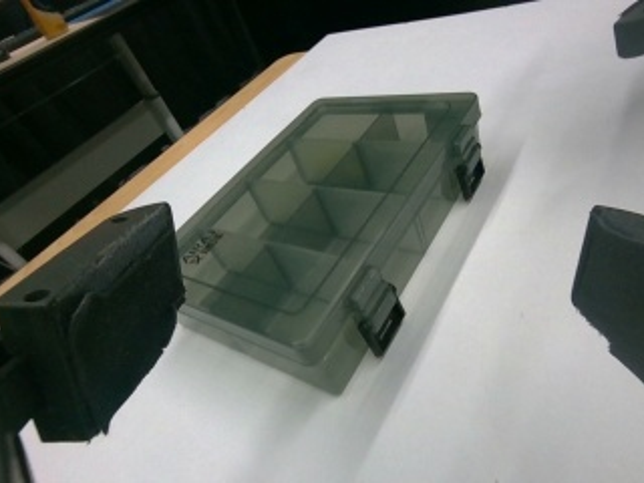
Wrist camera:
<question>Which sits further from the lens, point (339, 43) or point (91, 170)? Tell me briefly.</question>
<answer>Of point (91, 170) and point (339, 43), the one farther from the camera is point (91, 170).</answer>
<question>What's the camera's distance to point (79, 59)? Tell me briefly.</question>
<answer>Point (79, 59) is at a depth of 1.63 m.</answer>
<question>How far from the camera would you say point (387, 121) is? Tell me briefly.</question>
<answer>In camera coordinates, point (387, 121) has a depth of 0.30 m.</answer>
<question>How much distance separates the camera from point (77, 172)? Tell me briefly.</question>
<answer>The z-distance from the camera to point (77, 172) is 1.65 m.</answer>
<question>Would you say point (634, 27) lies more than 0.08 m from where the camera is?</question>
<answer>Yes</answer>
